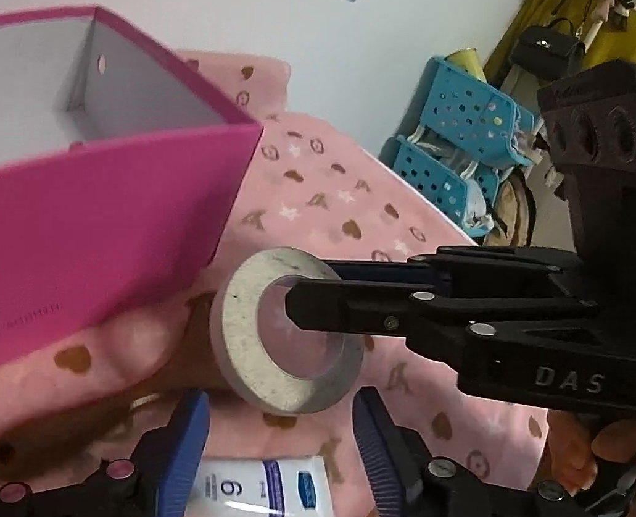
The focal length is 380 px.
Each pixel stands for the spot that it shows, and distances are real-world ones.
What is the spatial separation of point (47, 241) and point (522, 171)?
1.414 meters

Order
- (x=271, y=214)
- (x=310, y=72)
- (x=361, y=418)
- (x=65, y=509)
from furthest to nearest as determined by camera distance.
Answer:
(x=310, y=72), (x=271, y=214), (x=361, y=418), (x=65, y=509)

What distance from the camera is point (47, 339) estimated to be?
139 mm

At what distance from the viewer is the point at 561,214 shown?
116.0 centimetres

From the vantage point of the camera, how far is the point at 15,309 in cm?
11.3

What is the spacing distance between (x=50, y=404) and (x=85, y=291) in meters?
0.054

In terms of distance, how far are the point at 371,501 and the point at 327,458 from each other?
0.031 metres

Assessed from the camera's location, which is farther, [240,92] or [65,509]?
[240,92]

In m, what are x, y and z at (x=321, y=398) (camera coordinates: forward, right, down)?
(0.116, 0.002, 0.045)

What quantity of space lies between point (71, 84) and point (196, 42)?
15.9 cm

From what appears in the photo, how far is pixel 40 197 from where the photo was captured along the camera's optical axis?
0.094 m

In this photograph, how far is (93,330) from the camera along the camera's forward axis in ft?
0.525

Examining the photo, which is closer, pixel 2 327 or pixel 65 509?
pixel 65 509

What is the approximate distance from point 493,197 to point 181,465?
1.066 m

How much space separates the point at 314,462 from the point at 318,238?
0.557 ft

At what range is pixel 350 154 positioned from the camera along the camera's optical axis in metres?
0.427

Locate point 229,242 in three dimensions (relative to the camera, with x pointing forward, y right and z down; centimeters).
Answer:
(24.2, -5.7, -1.1)

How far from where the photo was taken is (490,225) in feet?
2.892

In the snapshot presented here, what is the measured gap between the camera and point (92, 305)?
150 millimetres

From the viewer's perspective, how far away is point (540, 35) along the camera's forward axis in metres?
0.774

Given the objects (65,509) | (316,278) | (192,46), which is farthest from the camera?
(192,46)

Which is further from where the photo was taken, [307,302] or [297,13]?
[297,13]

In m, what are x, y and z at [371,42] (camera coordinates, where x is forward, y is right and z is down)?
(0.561, 0.096, -0.363)
